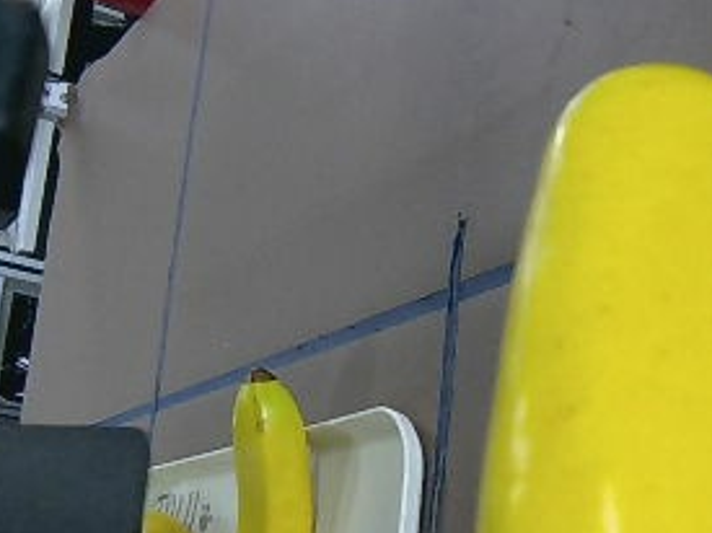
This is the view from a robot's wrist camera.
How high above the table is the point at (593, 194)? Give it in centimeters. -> 19.7 cm
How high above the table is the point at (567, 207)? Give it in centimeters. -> 19.8 cm
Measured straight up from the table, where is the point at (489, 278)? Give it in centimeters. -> 0.0 cm
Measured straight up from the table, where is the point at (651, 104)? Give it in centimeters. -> 18.7 cm
